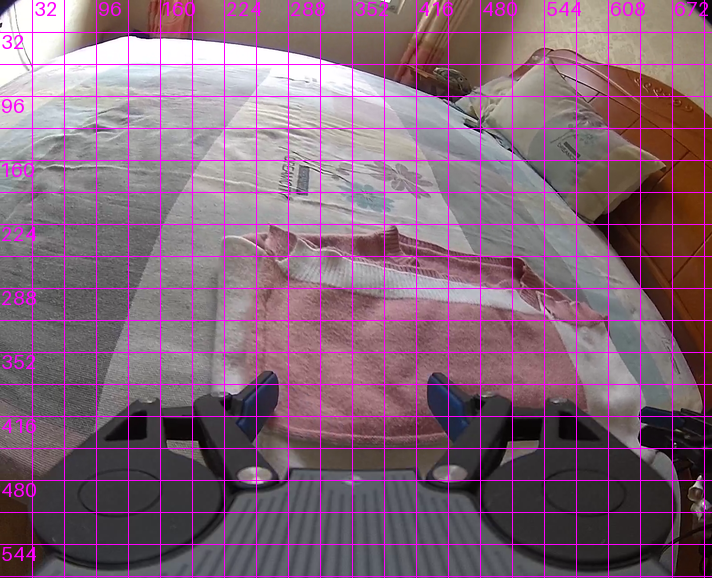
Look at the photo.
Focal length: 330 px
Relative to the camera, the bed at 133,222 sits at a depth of 23.5 centimetres.
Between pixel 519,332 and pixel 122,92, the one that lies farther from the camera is pixel 122,92.
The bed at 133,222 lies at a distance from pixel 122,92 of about 43.3 centimetres.
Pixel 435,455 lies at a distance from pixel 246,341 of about 14.0 centimetres.
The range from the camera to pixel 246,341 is 19.3 centimetres.
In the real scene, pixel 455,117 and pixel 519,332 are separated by 114.5 centimetres, point to point.
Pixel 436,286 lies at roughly 29.3 centimetres from the camera.
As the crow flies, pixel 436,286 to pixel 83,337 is 28.6 centimetres.
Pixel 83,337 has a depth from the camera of 16.4 centimetres.
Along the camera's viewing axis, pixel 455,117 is 111.3 centimetres out.
